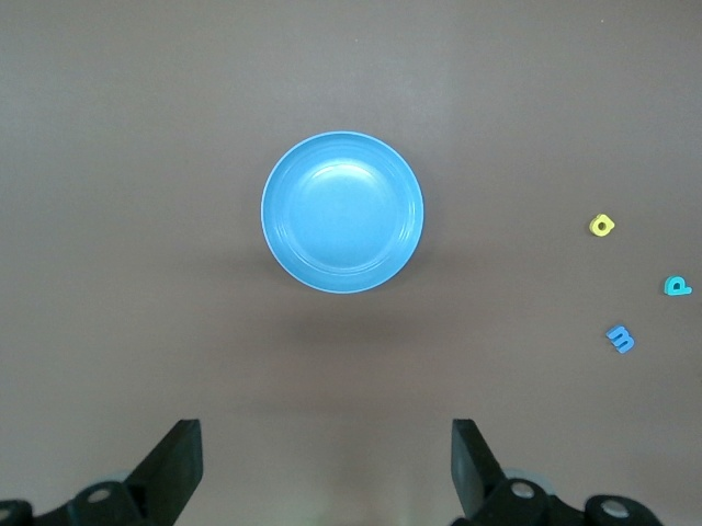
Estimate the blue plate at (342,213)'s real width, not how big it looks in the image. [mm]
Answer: about 196 mm
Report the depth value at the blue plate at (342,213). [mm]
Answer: about 535 mm
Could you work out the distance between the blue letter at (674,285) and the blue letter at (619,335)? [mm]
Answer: about 95 mm
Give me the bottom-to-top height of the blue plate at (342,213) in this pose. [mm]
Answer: about 21 mm
